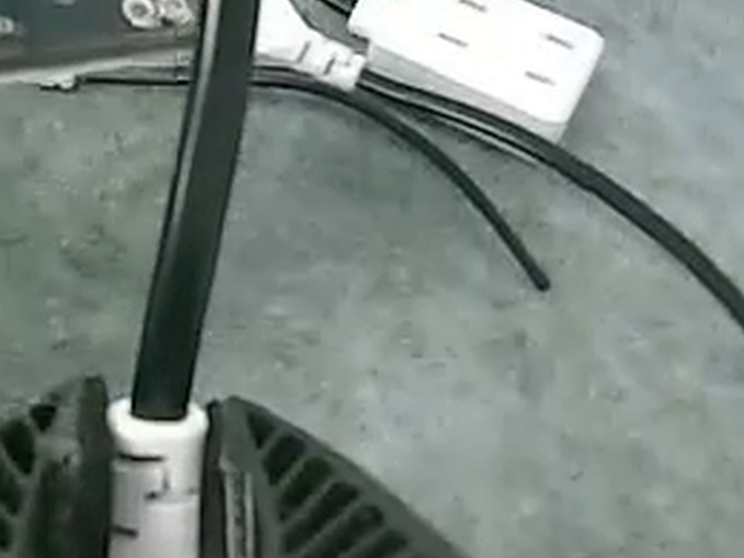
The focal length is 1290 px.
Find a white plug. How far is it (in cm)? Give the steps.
Position in the image: (456, 35)
Endpoints: (358, 0), (585, 87)
Apparent span = sqrt((585 - 358)^2 + (87 - 0)^2) = 243 px
Physical span ≈ 6.2 cm
Distance from the camera = focal length * physical span / apparent span = 1290 * 6.2 / 243 = 32.9 cm
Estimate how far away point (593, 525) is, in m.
0.29
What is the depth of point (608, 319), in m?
0.31
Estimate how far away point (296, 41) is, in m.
0.32
